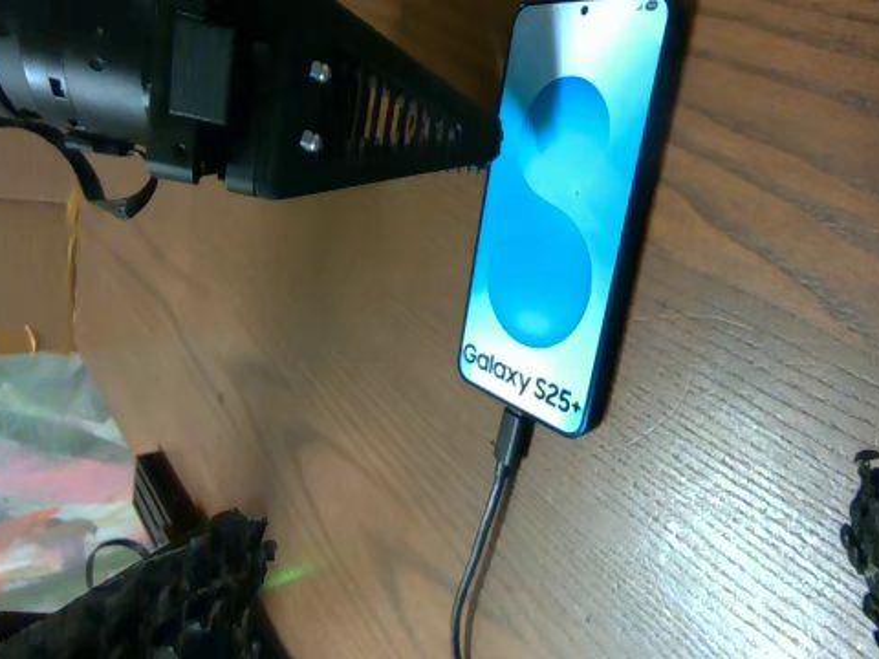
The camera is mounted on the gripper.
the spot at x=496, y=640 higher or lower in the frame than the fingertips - lower
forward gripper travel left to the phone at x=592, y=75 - 154 millimetres
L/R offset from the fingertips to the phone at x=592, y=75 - 21 millimetres right
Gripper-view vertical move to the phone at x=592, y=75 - up
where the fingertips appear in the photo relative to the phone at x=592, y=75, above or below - below
